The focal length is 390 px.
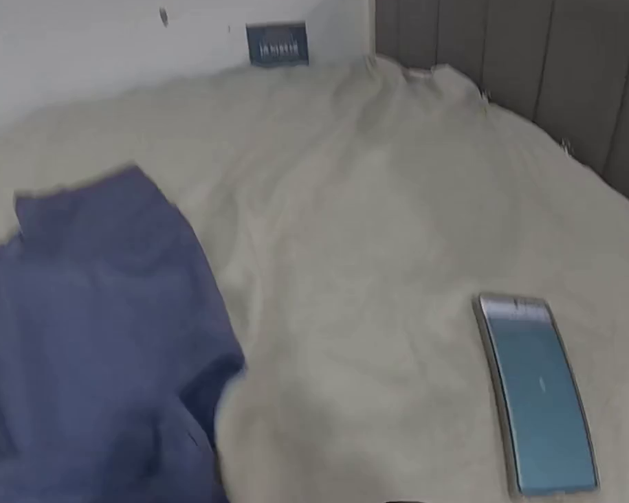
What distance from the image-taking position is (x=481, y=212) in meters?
0.421

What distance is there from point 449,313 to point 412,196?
0.536 ft

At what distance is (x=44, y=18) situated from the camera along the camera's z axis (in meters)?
0.780

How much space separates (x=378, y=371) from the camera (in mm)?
266

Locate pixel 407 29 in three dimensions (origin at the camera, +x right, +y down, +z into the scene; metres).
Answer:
(0.264, -0.540, 0.886)

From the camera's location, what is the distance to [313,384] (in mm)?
252

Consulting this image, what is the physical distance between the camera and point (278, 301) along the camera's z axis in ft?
1.004

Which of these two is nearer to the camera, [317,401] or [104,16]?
[317,401]

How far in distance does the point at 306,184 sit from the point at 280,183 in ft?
0.093

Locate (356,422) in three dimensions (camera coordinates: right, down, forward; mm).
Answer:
(31, 105, 233)

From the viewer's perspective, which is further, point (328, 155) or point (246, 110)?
point (246, 110)

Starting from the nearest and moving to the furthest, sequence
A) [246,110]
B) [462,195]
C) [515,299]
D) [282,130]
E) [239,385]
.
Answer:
[239,385] → [515,299] → [462,195] → [282,130] → [246,110]

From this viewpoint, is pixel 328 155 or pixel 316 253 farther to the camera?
pixel 328 155

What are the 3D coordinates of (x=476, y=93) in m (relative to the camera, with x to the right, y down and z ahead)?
(0.318, -0.295, 0.686)

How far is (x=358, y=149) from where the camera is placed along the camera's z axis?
1.670 ft

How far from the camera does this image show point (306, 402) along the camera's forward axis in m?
0.241

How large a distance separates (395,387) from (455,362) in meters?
0.054

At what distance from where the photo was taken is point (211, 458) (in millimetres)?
194

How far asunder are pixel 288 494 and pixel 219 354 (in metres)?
0.101

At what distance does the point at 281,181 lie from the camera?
43.4 cm

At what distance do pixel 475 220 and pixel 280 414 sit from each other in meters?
0.297

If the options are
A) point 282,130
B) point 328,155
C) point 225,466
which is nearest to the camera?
point 225,466

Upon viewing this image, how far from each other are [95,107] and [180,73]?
33.2 cm
